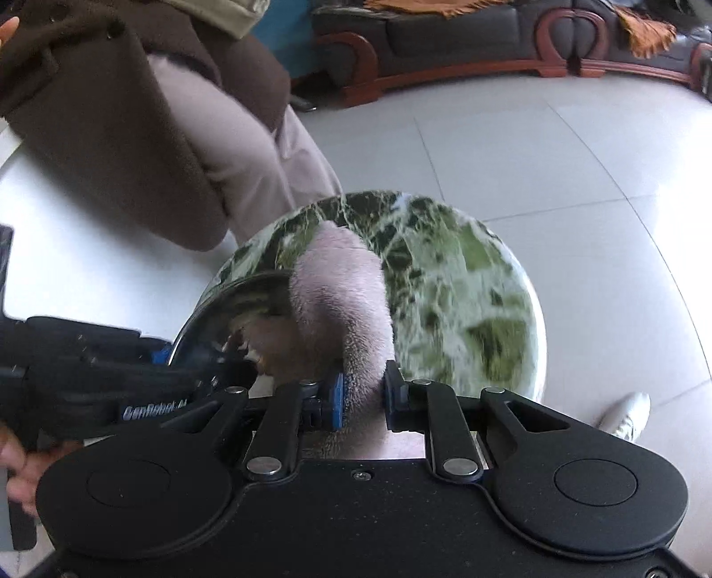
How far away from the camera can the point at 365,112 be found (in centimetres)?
130.7

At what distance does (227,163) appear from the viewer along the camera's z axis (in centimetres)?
49.3

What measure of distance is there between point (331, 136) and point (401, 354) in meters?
1.28

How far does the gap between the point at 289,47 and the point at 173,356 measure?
1556 millimetres

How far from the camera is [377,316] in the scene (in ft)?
0.45

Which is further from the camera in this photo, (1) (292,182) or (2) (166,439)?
(1) (292,182)

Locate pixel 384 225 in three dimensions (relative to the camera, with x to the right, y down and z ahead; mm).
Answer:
(19, -58, 275)

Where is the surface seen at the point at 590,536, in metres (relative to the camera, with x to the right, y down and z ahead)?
(0.036, 0.038, 0.032)

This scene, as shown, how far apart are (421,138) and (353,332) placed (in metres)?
1.16

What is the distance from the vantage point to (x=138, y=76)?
32.9 cm

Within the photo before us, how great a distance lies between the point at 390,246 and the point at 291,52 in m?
1.47

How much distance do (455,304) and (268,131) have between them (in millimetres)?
498

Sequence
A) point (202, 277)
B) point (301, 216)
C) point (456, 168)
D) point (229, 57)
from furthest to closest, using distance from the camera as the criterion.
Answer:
point (456, 168) > point (202, 277) > point (229, 57) > point (301, 216)

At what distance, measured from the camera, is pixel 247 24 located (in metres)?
0.41

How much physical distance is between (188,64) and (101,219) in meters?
0.35

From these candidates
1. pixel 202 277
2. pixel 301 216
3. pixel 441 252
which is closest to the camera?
pixel 441 252

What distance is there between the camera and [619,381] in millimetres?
533

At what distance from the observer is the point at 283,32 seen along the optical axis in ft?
4.03

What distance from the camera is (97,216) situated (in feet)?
1.62

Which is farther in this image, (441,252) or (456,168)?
(456,168)

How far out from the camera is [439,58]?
1.15 meters

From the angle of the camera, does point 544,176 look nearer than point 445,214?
No

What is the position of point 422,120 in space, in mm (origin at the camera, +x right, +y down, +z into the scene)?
(240, -687, 1169)
